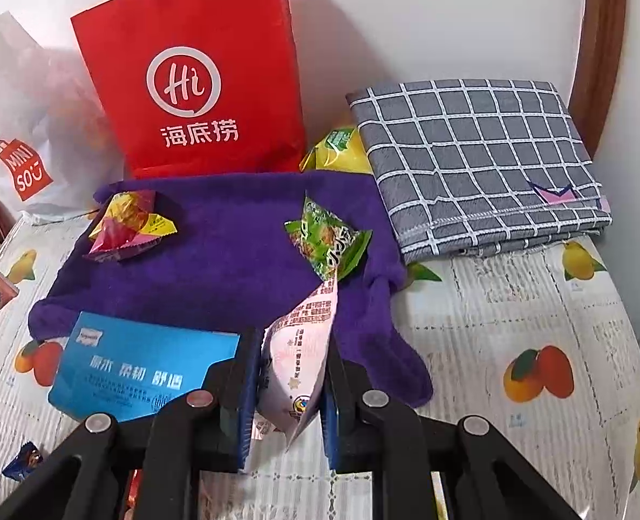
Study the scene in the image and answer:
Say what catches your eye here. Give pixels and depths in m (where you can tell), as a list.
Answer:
- folded grey checked cloth (475, 165): 0.349 m
- yellow-green packet (338, 151): 0.371 m
- small dark blue candy (22, 462)

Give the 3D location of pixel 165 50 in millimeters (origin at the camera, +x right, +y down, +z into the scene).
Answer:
(-149, -210, 256)

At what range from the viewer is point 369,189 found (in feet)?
1.12

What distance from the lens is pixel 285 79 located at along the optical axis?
0.974 ft

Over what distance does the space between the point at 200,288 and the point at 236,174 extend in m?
0.14

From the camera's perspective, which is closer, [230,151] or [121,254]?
[121,254]

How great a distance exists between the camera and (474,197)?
1.070ft

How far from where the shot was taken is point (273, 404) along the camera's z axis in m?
0.10

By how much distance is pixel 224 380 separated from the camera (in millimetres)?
87

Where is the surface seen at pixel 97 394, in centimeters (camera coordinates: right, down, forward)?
(-14.9, 9.5, 17.6)

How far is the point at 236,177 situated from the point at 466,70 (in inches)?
14.18

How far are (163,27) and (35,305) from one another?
12.27 inches

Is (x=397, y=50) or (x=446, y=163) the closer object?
(x=446, y=163)

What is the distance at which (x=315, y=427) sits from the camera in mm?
223

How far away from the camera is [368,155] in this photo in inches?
13.73

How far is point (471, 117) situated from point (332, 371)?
1.303 ft

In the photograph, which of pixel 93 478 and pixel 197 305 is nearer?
pixel 93 478

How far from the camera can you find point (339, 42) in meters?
0.37
